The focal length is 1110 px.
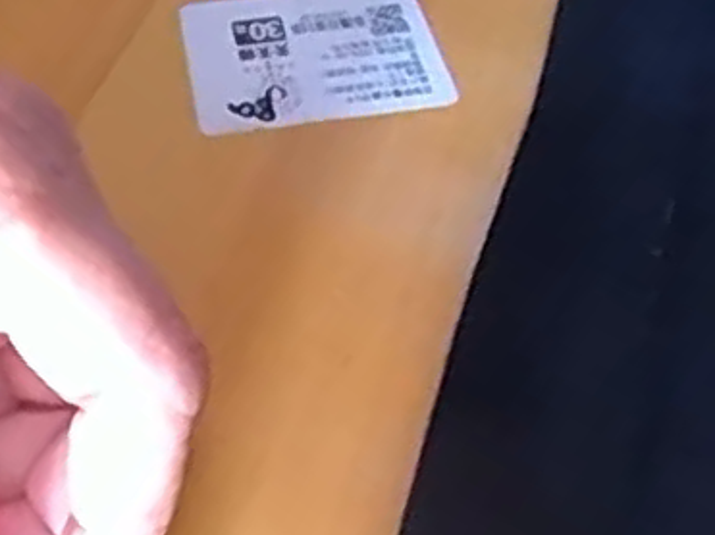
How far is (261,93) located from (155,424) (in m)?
0.122

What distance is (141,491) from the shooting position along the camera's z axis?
0.488 ft

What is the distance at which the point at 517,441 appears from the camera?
0.190 metres

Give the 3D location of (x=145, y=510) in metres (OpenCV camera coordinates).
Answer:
(-0.028, 0.032, 0.149)

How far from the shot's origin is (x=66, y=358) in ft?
0.482

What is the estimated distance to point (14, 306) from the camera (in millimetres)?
147

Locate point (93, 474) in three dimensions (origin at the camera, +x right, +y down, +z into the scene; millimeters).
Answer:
(-35, 27, 148)

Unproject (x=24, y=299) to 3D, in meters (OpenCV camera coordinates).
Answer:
(-0.045, 0.004, 0.146)

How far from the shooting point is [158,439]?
14.7 centimetres

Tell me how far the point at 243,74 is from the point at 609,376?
110 mm

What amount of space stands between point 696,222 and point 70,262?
0.413 feet

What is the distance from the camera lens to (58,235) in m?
0.143

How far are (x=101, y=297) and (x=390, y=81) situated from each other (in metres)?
0.128

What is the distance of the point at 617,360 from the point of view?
20.0 cm

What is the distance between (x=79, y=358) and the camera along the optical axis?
5.76 inches

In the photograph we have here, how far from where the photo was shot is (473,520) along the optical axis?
0.592 ft
